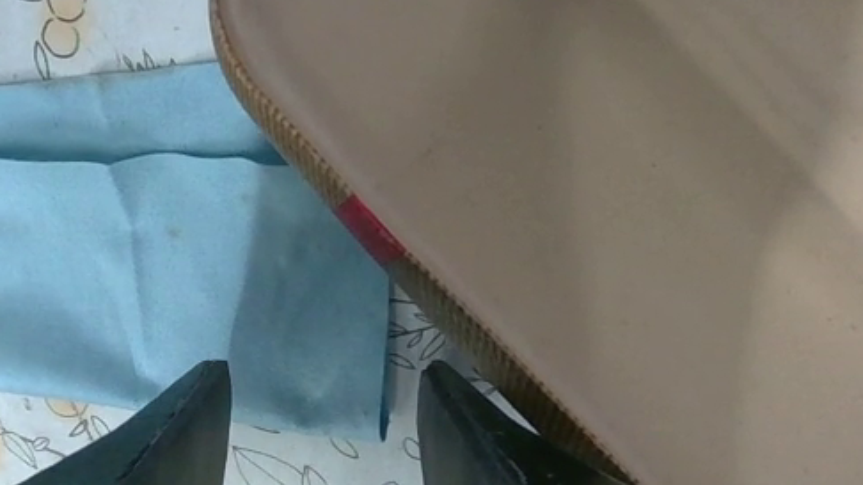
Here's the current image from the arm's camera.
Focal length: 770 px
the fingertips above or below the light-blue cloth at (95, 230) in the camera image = Below
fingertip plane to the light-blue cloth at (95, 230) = 3.6 centimeters
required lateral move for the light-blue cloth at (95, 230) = Left
